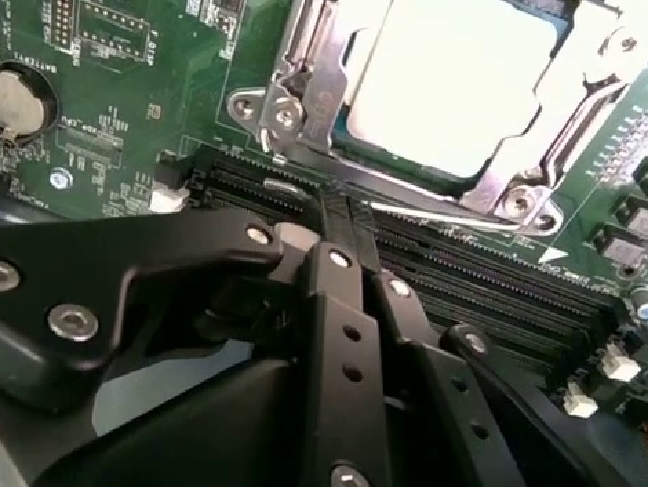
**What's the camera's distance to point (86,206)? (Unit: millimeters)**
183 mm.

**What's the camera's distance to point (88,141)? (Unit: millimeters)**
169 mm.

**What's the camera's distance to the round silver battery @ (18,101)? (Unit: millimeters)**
156 mm.

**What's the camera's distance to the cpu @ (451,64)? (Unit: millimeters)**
135 mm.

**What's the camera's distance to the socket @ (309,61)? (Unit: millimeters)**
141 mm.

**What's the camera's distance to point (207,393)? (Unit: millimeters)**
76 mm.

